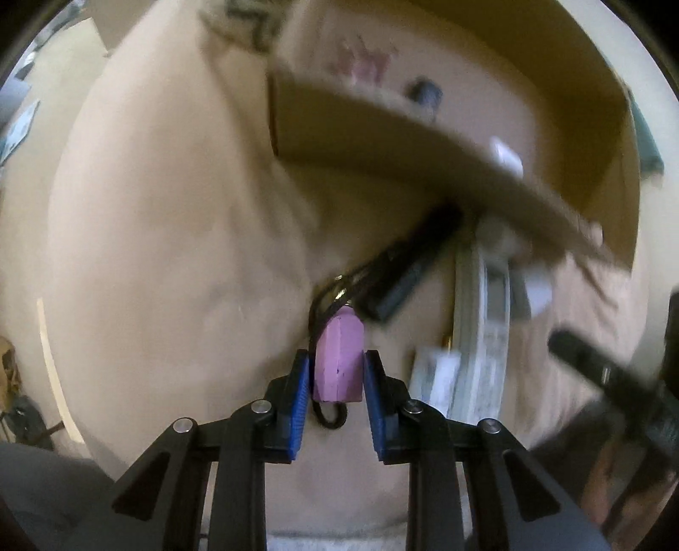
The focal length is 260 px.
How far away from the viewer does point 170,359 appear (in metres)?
0.123

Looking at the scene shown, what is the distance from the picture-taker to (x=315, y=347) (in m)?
0.119

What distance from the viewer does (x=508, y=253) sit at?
16.8 centimetres

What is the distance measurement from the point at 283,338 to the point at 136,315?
9.0 cm

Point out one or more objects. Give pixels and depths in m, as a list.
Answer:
- pink block [340,339]: 0.113 m

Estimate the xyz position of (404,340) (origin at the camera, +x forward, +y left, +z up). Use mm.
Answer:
(161, -43, -33)

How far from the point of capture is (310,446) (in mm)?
144

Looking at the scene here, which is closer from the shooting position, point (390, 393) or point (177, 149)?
point (390, 393)

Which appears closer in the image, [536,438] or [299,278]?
[299,278]

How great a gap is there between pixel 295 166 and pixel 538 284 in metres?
0.217

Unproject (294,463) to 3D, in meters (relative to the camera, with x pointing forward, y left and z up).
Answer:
(0.141, 0.028, -0.114)

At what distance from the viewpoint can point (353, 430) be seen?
0.151 m

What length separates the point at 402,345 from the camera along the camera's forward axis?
0.160 meters

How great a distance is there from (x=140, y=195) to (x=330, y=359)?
0.476ft

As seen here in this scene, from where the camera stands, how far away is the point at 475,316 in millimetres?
158

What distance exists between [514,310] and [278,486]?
222 mm

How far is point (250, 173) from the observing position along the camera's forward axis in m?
0.135

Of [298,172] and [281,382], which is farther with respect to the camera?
[298,172]
